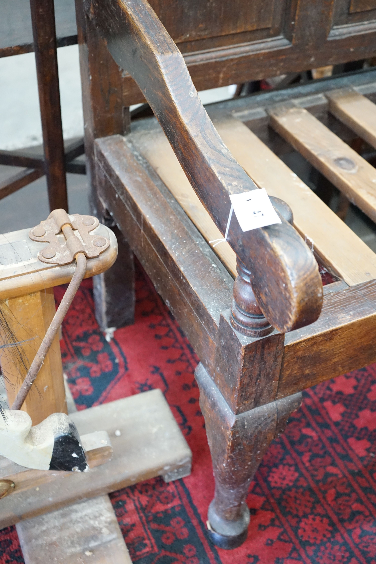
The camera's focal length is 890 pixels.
### How far is the turned baluster support at <246, 294> from the white paper auction tag at <253, 209>?
0.4 ft

### Depth to the turned baluster support at <246, 294>, please.
4.0 ft

### How distant is the spot at pixel <133, 450> from the spot at pixel <351, 329>?
1.8 ft

### Guess how far the spot at pixel <351, 329> is from the lens.
4.5 ft

